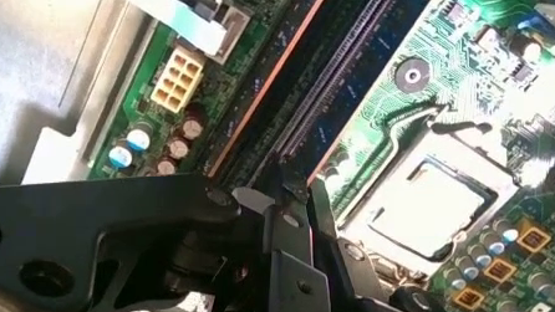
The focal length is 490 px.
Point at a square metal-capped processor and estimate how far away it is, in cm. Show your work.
Position in the image: (439, 190)
Endpoints: (377, 253), (479, 152)
Size in the image = √((479 - 377)² + (253 - 152)²) = 144 px
Real size ≈ 5.5 cm
Distance = focal length · real size / size in the image = 490 · 5.5 / 144 = 18.7 cm
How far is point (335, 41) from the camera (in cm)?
15.3
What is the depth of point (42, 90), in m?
0.185
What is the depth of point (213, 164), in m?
0.156
